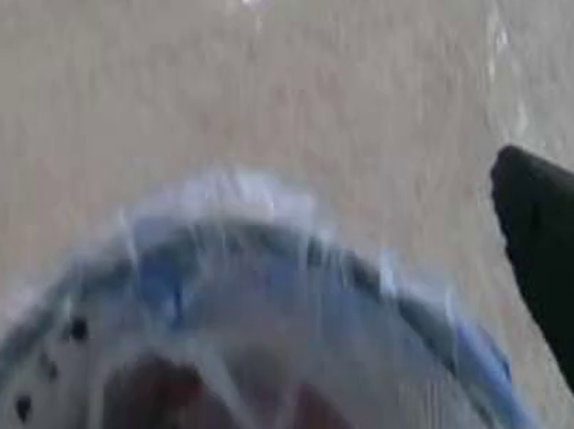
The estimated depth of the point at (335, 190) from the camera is 567 mm.
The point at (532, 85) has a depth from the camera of 630 mm.
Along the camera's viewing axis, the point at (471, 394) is 251 mm out.
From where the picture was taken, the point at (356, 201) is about 569 mm away.
